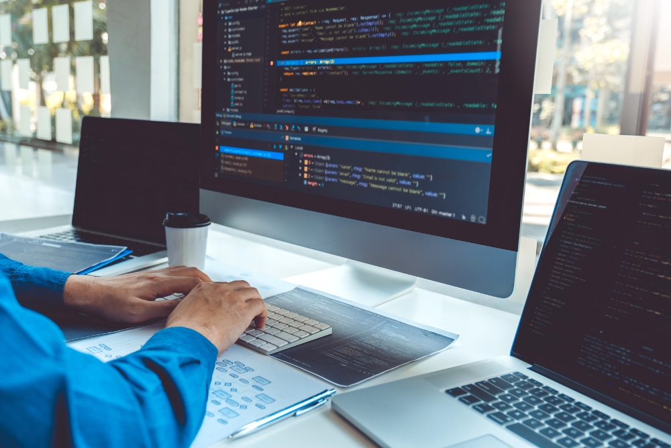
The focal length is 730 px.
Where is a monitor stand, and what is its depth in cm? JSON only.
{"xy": [359, 283], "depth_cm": 122.9}
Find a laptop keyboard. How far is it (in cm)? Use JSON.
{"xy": [106, 241], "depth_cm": 141.0}
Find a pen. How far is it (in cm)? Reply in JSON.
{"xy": [284, 413], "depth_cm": 83.1}
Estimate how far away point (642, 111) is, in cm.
106.7
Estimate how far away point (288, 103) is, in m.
1.161
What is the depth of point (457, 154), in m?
0.982
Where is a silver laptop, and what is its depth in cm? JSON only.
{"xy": [131, 187], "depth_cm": 146.5}
